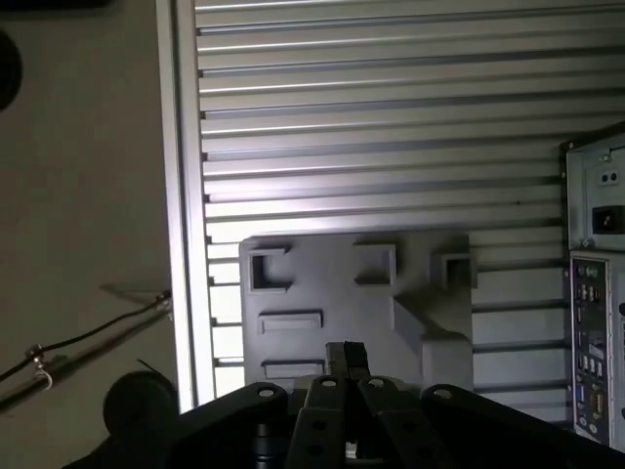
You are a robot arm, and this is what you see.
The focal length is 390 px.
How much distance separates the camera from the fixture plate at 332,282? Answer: 36.3 cm.
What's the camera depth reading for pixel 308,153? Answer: 36.7 cm.
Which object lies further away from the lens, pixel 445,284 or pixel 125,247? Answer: Pixel 125,247.
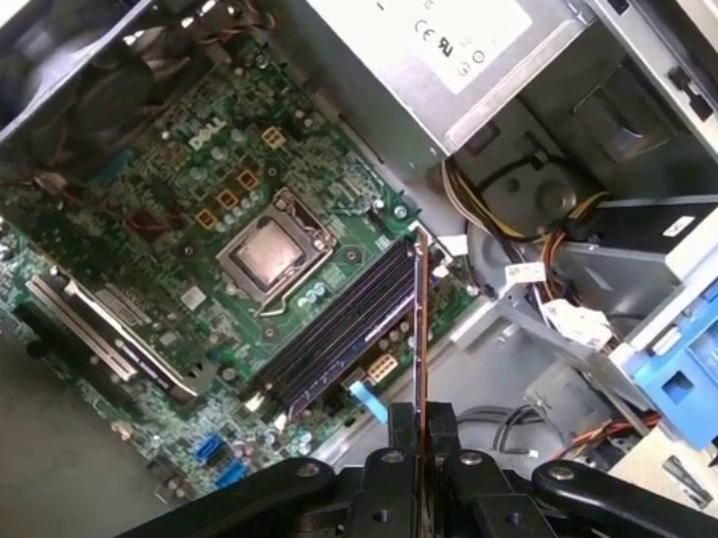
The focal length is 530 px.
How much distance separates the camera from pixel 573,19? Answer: 20.4 cm.
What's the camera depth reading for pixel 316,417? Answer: 35.9 cm.
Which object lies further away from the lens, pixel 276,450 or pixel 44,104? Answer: Pixel 276,450.
